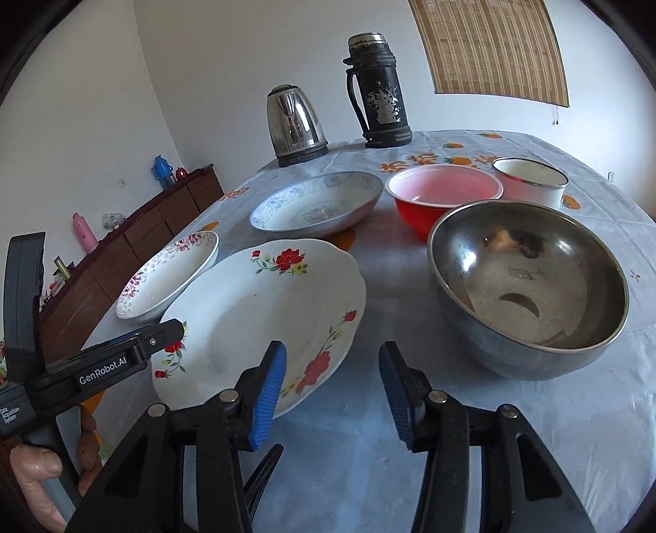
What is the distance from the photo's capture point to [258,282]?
0.761 feet

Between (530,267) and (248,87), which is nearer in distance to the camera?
(530,267)

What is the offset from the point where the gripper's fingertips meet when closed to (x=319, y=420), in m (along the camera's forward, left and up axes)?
(0.000, 0.008, -0.043)

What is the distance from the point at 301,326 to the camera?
185 millimetres

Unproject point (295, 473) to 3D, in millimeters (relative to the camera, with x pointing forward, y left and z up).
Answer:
(106, 19, -103)

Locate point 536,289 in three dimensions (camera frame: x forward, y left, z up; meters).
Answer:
(0.123, -0.133, -0.005)

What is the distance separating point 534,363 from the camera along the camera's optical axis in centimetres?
7.1

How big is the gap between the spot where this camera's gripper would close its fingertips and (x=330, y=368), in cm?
1.0

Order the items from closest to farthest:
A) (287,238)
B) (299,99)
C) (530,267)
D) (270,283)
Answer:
(530,267)
(270,283)
(287,238)
(299,99)

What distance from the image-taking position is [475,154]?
42.3cm

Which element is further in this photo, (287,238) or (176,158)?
(176,158)

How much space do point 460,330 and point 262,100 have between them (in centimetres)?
228.6

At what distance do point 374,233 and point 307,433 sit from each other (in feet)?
0.67

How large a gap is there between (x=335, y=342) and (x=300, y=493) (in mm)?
89

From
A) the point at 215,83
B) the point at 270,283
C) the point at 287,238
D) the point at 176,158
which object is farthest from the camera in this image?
the point at 176,158

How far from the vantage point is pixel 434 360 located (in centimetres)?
14.0

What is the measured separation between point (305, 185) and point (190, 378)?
1.052ft

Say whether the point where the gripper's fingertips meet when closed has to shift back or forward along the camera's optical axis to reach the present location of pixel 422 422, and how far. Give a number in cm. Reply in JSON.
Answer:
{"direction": "back", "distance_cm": 6.8}

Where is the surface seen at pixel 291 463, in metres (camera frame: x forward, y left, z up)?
(0.111, 0.022, -0.099)

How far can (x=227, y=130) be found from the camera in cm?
191.3

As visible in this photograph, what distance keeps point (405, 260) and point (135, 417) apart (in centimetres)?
28.5

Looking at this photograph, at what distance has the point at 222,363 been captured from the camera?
173 mm

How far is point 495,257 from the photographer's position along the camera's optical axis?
5.60 inches

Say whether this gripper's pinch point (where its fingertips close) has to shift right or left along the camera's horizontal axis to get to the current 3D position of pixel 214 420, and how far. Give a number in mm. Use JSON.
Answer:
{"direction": "left", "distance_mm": 36}

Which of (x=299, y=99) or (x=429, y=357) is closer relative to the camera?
(x=429, y=357)

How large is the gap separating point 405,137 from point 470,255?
56.3 centimetres

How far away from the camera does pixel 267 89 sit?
157.7 cm
